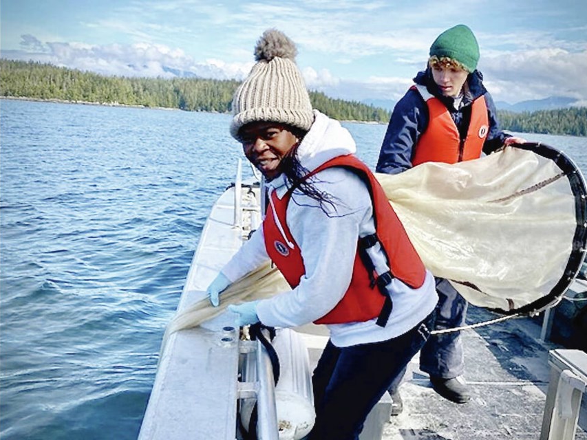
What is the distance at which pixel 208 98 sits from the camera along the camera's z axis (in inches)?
1499

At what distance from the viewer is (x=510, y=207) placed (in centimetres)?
254

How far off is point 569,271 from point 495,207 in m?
0.42

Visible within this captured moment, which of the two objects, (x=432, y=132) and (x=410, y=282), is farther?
(x=432, y=132)

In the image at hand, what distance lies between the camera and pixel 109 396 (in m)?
4.18

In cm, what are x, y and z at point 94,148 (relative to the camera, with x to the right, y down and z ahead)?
(-885, -317, 2473)

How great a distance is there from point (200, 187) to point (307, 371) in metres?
15.2

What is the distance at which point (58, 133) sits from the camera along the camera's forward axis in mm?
28554

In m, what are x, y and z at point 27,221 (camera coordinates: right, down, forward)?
(-4.68, 0.02, 9.80)

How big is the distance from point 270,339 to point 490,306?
108 centimetres

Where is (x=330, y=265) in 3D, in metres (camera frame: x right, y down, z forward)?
(0.10, 0.13, 1.55)

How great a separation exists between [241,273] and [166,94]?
48.4 meters

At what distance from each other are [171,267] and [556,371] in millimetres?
6364

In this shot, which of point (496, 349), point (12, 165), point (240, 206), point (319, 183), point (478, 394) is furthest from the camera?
point (12, 165)

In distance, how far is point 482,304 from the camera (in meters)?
2.52

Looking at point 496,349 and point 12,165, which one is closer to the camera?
point 496,349

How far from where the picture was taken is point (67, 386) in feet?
14.2

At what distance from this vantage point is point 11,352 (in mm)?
4840

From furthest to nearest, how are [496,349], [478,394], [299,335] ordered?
[496,349] > [478,394] > [299,335]

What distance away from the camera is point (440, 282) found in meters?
2.58

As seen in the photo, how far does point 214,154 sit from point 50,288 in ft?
75.2

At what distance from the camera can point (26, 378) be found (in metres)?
4.46

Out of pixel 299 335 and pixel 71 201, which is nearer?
pixel 299 335
